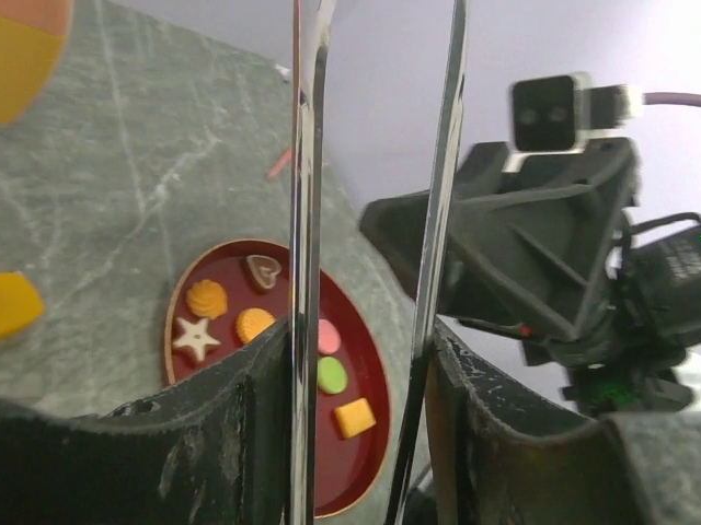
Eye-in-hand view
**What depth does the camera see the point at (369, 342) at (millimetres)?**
Looks like 624 mm.

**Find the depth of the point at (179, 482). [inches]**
2.5 in from the camera.

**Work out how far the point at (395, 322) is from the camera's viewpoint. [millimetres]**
Approximately 752 mm.

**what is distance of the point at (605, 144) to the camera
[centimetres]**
The depth is 21.7 cm.

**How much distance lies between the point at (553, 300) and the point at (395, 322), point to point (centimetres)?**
Roughly 56.6 cm in a straight line.

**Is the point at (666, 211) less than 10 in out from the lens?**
No.

